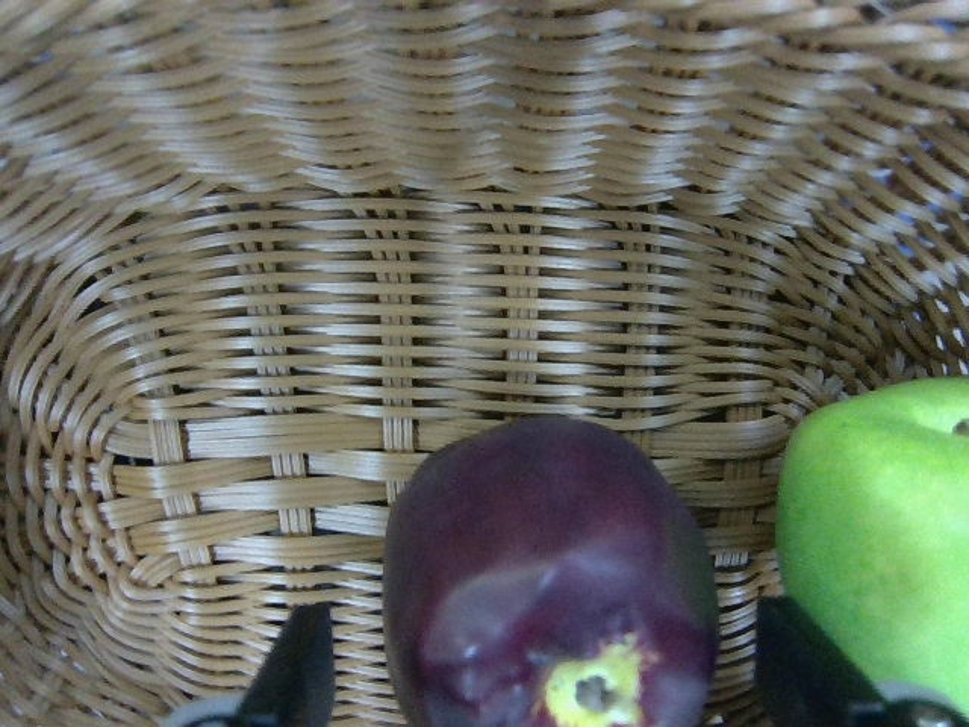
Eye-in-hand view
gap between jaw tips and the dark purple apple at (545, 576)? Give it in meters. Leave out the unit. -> 0.037
